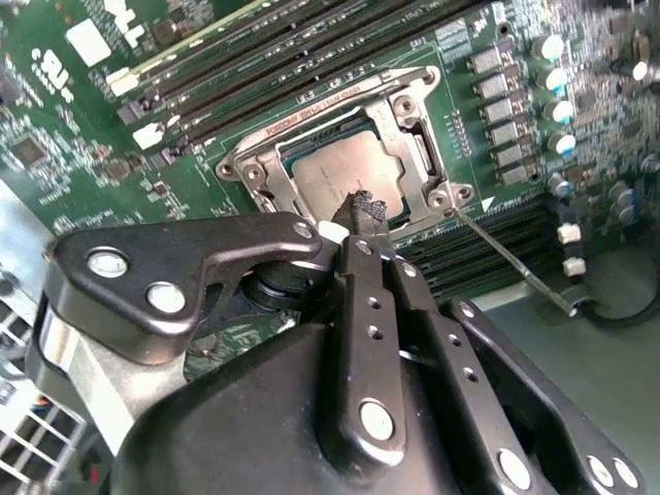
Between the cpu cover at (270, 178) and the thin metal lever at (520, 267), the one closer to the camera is the thin metal lever.
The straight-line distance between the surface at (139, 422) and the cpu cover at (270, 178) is 13 cm.
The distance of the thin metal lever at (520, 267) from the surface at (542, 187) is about 6 cm.
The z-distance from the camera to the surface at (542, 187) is 19 cm.
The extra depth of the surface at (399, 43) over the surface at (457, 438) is 8 cm.
